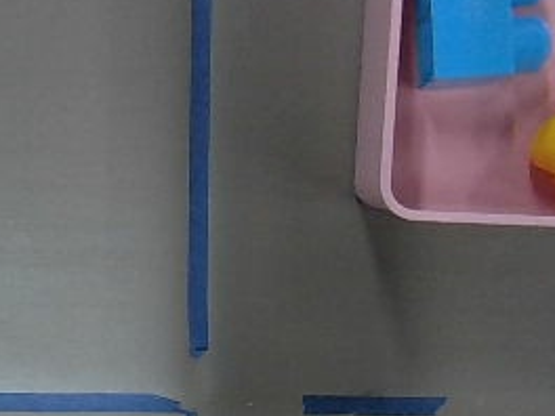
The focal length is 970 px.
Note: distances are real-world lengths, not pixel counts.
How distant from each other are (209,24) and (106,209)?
10.6cm

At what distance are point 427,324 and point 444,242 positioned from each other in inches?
1.69

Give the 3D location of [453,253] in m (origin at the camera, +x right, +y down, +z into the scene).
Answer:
(0.089, 0.024, 0.518)

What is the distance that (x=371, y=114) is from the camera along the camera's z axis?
1.516ft

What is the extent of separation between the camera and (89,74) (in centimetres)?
49.7

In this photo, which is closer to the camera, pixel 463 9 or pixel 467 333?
pixel 463 9

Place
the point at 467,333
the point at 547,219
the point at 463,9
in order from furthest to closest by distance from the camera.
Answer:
the point at 467,333
the point at 463,9
the point at 547,219

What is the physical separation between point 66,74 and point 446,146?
0.642 ft

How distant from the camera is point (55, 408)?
49.0 centimetres

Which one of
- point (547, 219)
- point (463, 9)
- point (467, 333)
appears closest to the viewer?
point (547, 219)

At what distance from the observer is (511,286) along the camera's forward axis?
1.710ft

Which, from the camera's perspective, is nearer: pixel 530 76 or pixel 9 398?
pixel 9 398

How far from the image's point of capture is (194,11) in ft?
1.655

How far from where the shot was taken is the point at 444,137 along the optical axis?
517 millimetres

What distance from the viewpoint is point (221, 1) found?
0.506 meters

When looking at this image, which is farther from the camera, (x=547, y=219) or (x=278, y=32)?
(x=278, y=32)

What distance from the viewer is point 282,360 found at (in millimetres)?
505

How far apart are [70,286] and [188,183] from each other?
3.16 inches

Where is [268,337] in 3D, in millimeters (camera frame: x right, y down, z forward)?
(-5, 67, 505)

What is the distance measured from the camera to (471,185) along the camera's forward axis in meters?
0.518

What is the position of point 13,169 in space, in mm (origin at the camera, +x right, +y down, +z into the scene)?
(-134, -21, 491)

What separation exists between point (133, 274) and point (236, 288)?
0.176 ft

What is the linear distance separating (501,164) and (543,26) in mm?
69
